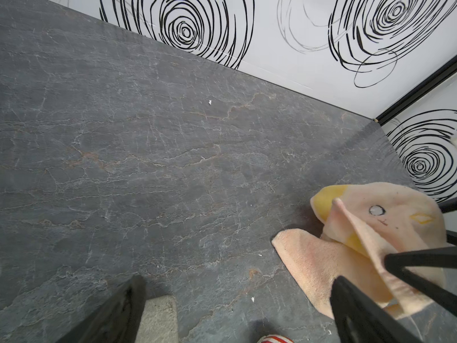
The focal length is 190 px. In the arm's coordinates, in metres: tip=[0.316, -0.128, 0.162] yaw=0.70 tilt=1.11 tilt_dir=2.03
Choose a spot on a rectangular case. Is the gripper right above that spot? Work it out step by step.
Rectangular case: pixel (159, 320)
Going straight down, the gripper lands at: (179, 297)
Gap right in the picture ≈ -0.022 m
Gap up in the picture ≈ -0.018 m
Picture right, in the arm's axes = (cos(yaw), sin(yaw)) = (cos(0.70), sin(0.70)) = (0.765, 0.644)
Picture up, in the arm's axes = (-sin(yaw), cos(yaw)) = (-0.644, 0.765)
Move = gap right × picture right + gap up × picture up = -0.022 × (0.765, 0.644) + (-0.018) × (-0.644, 0.765) = (-0.005, -0.028) m
New position = tip + move = (0.316, -0.128) + (-0.005, -0.028) = (0.311, -0.156) m
Distance to move = √((-0.005)² + (-0.028)²) = 0.028 m
Lined up (within 0.02 m)? 0.028 ≥ 0.02, so no
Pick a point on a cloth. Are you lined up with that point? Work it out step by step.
Cloth: pixel (339, 259)
Going straight down, the gripper lands at: (179, 297)
Gap right in the picture ≈ 0.202 m
Gap up in the picture ≈ 0.044 m
Picture right, in the arm's axes = (cos(yaw), sin(yaw)) = (cos(0.70), sin(0.70)) = (0.765, 0.644)
Picture up, in the arm's axes = (-sin(yaw), cos(yaw)) = (-0.644, 0.765)
Move = gap right × picture right + gap up × picture up = 0.202 × (0.765, 0.644) + 0.044 × (-0.644, 0.765) = (0.126, 0.164) m
New position = tip + move = (0.316, -0.128) + (0.126, 0.164) = (0.442, 0.036) m
Distance to move = √(0.126² + 0.164²) = 0.207 m
Lined up (within 0.02 m)? 0.207 ≥ 0.02, so no
